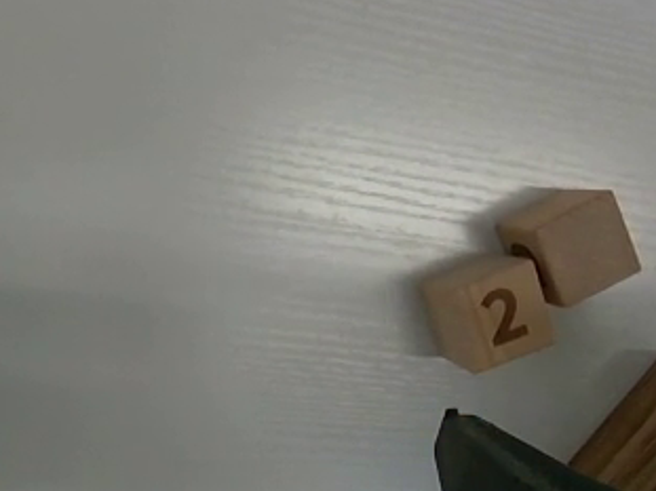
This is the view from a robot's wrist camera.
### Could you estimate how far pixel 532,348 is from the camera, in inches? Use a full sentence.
From where the picture was taken, pixel 532,348 is about 11.1 in away.

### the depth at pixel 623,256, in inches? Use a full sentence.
The camera is separated from pixel 623,256 by 11.2 in.

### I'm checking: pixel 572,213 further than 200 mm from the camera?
Yes

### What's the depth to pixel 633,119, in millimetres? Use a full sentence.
From the lens, pixel 633,119 is about 315 mm away.

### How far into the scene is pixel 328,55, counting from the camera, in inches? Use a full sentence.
From the viewpoint of this photo, pixel 328,55 is 11.3 in away.

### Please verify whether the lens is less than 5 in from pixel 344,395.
No

